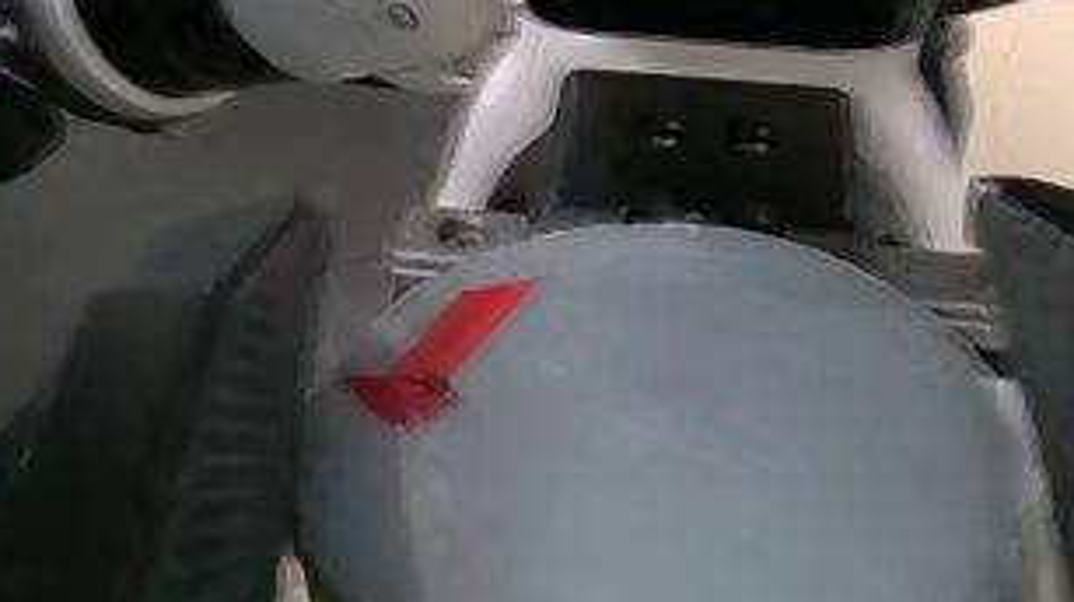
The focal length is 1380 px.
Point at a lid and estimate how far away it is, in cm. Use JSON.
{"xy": [666, 533], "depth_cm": 8.1}
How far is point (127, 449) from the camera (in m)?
0.067
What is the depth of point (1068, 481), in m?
0.087
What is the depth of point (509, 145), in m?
0.178
